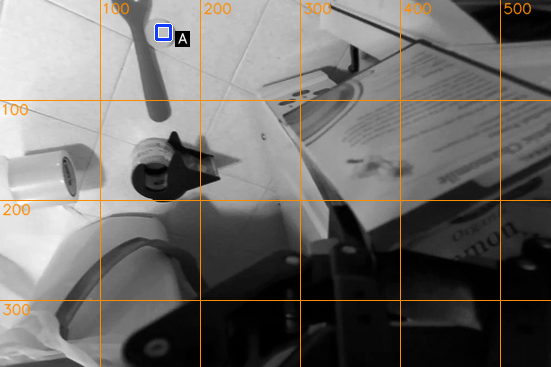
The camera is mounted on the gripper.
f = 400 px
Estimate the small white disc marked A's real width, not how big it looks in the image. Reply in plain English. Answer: Measured across, the small white disc marked A comes to 0.029 meters.
